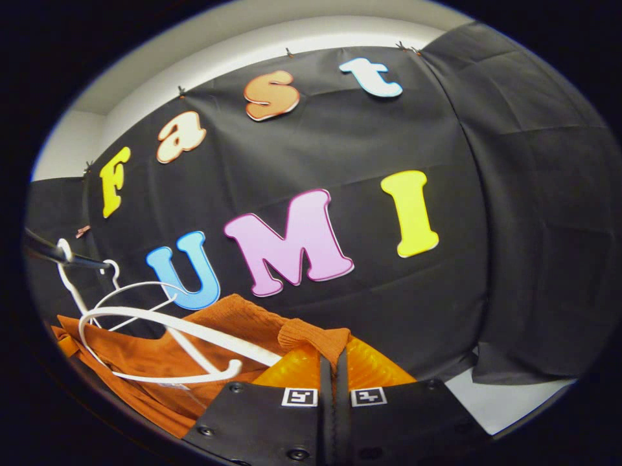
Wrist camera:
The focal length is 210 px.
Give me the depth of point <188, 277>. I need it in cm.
roughly 63 centimetres

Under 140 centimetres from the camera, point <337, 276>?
yes

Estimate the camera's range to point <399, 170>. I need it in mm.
roughly 582 millimetres

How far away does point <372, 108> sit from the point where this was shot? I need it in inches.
roughly 23 inches

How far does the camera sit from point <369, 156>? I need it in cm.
roughly 59 centimetres

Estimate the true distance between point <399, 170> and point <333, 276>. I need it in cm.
roughly 43 centimetres

